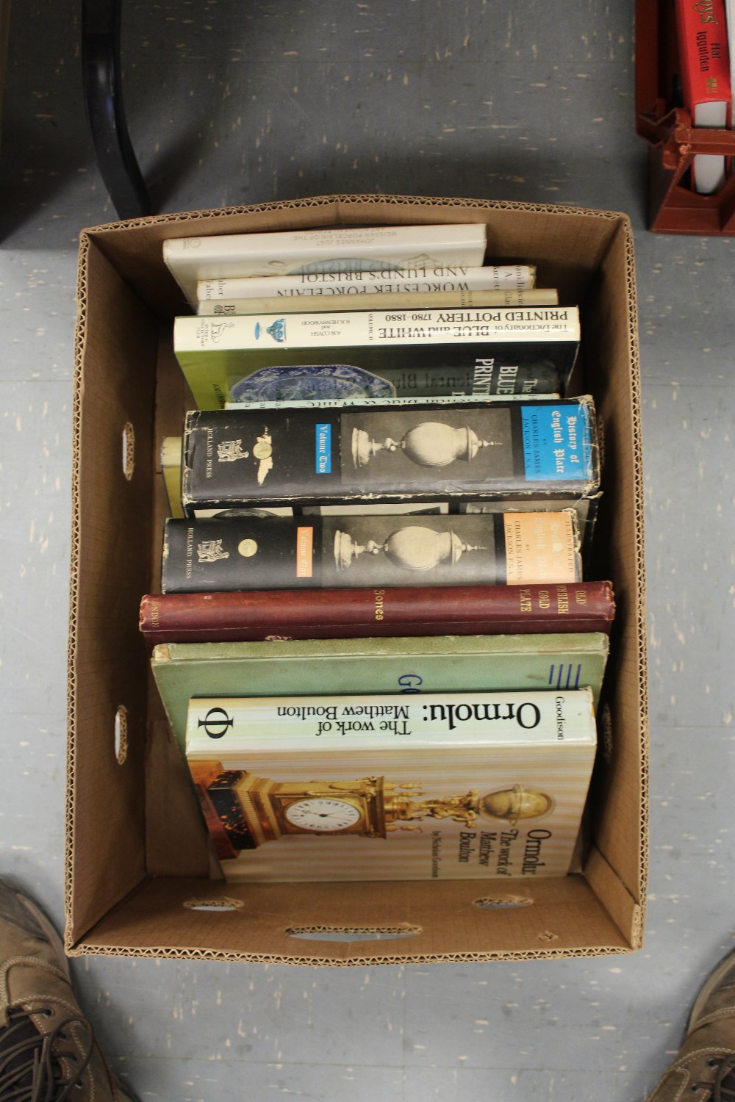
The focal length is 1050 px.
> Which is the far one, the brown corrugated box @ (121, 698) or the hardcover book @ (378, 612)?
The brown corrugated box
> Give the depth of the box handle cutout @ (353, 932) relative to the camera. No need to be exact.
68 cm
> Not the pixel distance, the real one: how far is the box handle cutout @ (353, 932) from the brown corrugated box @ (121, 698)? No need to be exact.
23 cm
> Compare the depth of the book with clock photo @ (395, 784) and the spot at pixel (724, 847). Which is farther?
The spot at pixel (724, 847)
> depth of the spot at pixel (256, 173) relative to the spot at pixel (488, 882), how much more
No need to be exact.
11 cm
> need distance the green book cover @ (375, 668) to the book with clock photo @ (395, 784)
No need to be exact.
8 cm
